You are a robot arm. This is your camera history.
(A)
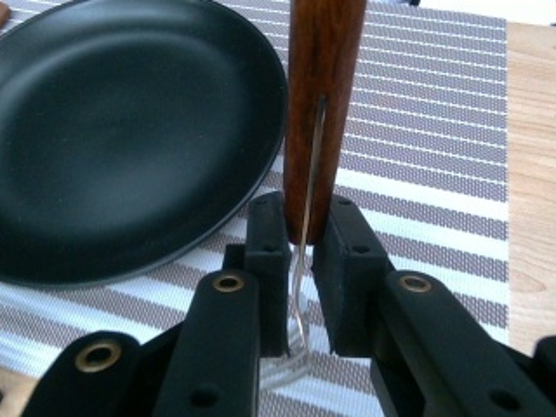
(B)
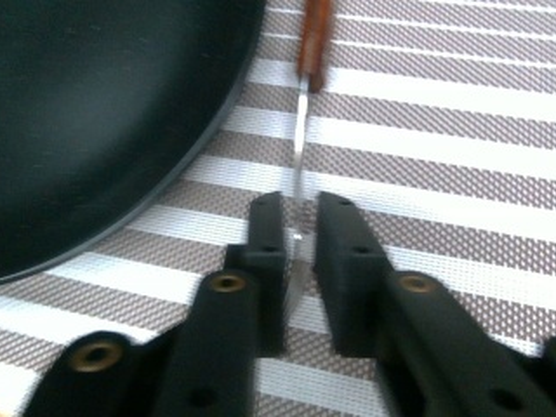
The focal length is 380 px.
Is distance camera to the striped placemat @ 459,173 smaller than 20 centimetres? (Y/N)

Y

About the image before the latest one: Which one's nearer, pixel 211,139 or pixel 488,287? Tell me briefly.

Pixel 488,287, by the look of it.

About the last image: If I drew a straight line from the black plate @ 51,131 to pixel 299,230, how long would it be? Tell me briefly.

Somewhere around 10.5 centimetres.

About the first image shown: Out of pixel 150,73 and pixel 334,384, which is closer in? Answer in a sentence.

It looks like pixel 334,384 is nearer.

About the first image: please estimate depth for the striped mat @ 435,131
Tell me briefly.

23.1 centimetres.

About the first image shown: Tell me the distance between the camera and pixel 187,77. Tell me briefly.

Roughly 24.4 centimetres.

